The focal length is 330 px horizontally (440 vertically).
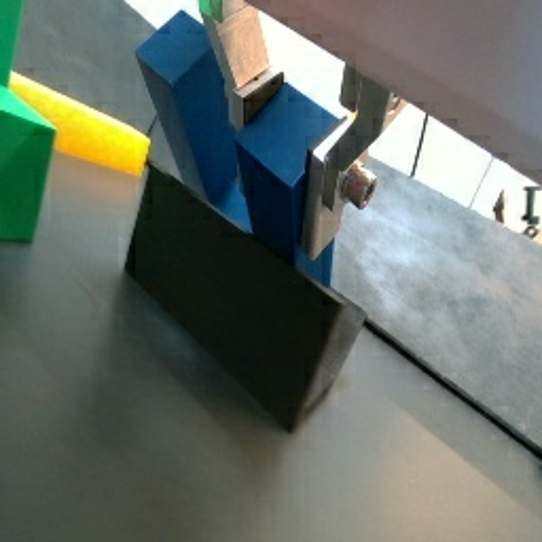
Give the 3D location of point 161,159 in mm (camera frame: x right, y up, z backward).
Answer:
(-155, 129, -500)

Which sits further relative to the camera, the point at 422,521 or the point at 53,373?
the point at 422,521

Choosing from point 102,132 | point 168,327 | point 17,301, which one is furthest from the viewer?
point 102,132

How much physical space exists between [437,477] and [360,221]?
28.1cm

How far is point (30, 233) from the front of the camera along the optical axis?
16.3cm

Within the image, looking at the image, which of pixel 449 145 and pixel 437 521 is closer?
pixel 437 521

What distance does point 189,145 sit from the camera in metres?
0.170

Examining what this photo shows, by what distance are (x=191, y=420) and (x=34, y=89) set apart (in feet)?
0.975

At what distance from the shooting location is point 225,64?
0.401 feet

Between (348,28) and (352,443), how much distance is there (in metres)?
0.138

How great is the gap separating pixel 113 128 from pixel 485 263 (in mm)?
439

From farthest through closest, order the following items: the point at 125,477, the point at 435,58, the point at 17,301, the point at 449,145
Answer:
the point at 449,145, the point at 17,301, the point at 125,477, the point at 435,58

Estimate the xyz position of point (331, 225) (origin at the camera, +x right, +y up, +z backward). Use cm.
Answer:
(2.7, 1.4, -13.3)

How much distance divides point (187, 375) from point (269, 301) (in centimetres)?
4.3

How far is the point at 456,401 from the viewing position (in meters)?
0.303

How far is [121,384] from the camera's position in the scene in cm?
11.8

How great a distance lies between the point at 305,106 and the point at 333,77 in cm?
62.1

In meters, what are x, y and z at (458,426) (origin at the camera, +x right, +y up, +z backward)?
(0.149, -0.088, -0.252)

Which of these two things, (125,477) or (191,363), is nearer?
(125,477)

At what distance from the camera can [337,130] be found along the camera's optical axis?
0.113m

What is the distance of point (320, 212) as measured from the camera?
12.3 cm

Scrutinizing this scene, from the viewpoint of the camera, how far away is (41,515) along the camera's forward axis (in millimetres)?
74

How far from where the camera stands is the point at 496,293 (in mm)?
361
